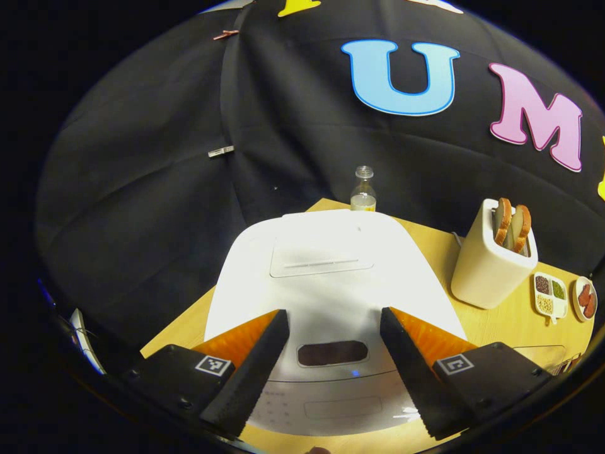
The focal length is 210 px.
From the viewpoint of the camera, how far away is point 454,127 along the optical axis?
0.331m

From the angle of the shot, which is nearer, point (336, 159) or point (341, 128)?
point (341, 128)

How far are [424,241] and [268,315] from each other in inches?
18.05

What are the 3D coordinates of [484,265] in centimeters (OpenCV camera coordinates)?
(28.5, 6.9, 21.6)

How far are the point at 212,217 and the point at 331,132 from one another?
22.36 inches

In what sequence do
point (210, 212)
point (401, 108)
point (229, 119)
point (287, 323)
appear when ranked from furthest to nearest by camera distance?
point (210, 212), point (229, 119), point (401, 108), point (287, 323)

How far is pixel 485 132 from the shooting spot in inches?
11.07

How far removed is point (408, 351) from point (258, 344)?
0.087 m

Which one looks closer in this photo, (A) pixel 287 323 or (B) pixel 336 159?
(A) pixel 287 323

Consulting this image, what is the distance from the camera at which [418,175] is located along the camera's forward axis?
45.7 cm

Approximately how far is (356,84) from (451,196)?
43.7 centimetres

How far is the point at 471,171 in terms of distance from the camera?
361mm

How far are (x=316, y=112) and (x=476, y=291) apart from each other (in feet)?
2.105

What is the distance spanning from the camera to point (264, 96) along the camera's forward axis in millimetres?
551

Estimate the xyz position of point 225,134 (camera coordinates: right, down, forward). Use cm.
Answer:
(-31.0, -40.1, 66.9)

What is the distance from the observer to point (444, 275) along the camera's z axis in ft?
1.156

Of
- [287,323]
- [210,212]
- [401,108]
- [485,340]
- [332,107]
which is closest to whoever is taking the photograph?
[287,323]

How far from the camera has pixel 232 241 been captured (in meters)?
0.864

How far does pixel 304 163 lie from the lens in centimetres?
63.5

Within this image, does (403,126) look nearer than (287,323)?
No

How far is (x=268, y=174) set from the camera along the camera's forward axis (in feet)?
2.388

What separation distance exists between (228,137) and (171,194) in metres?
0.318

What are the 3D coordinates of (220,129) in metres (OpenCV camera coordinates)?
(-0.330, -0.419, 0.647)
